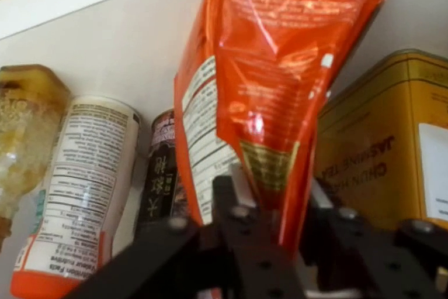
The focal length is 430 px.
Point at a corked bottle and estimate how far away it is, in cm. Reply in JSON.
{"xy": [10, 137], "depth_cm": 26.2}
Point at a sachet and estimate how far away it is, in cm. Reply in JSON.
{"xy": [280, 55], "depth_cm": 15.8}
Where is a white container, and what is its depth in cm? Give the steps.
Position in the image: (82, 182)
Opposite edges: (46, 193), (119, 219)
Size in the image = sqrt((119 - 46)**2 + (219 - 193)**2) = 77 px
Real size ~ 4.9 cm
Depth = focal length * real size / size in the image = 430 * 4.9 / 77 = 27.4 cm
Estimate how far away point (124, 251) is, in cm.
10.8
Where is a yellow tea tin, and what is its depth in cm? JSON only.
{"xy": [374, 130], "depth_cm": 21.4}
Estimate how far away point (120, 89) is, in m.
0.288
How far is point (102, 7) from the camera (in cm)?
22.0
